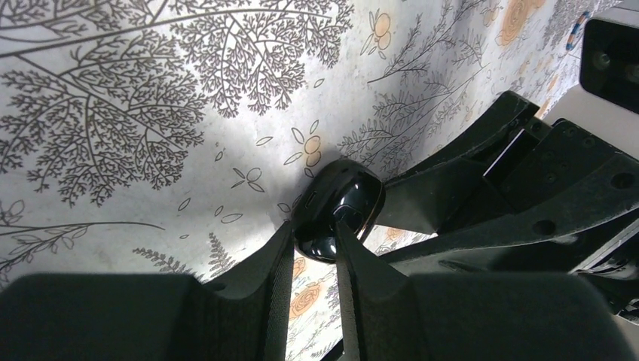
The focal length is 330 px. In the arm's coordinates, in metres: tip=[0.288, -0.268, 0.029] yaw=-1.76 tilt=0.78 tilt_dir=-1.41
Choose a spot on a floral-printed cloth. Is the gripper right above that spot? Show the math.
Floral-printed cloth: at (184, 103)
Where the gripper would land: (314, 223)
Gap right in the picture: about -0.039 m
Gap up in the picture: about 0.065 m
Picture right, in the arm's axes = (cos(yaw), sin(yaw)) = (cos(-1.76), sin(-1.76)) = (-0.188, -0.982)
Picture up, in the arm's axes = (-sin(yaw), cos(yaw)) = (0.982, -0.188)
Move = gap right * picture right + gap up * picture up = -0.039 * (-0.188, -0.982) + 0.065 * (0.982, -0.188) = (0.071, 0.026) m
Target = tip + move = (0.288, -0.268) + (0.071, 0.026) = (0.359, -0.242) m
Length of the move = sqrt(0.071^2 + 0.026^2) = 0.076 m
Lined up (within 0.02 m)? 0.076 >= 0.02, so no
